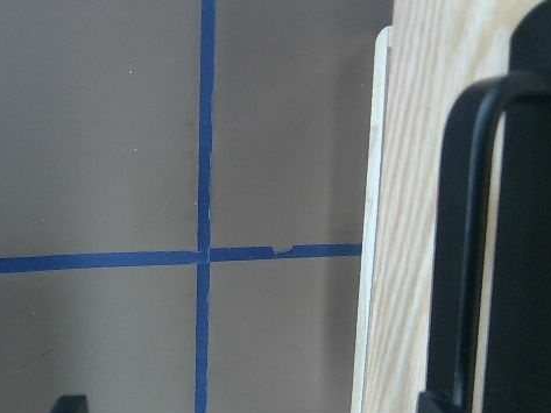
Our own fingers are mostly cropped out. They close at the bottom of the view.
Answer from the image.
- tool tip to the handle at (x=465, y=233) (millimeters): 75
